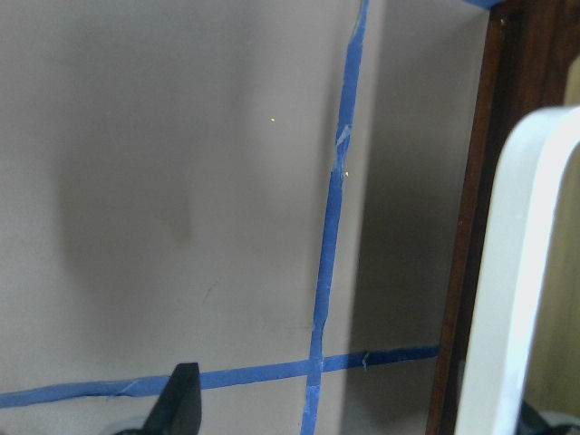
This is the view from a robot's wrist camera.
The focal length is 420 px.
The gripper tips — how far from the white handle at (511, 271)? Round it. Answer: 0.08 metres
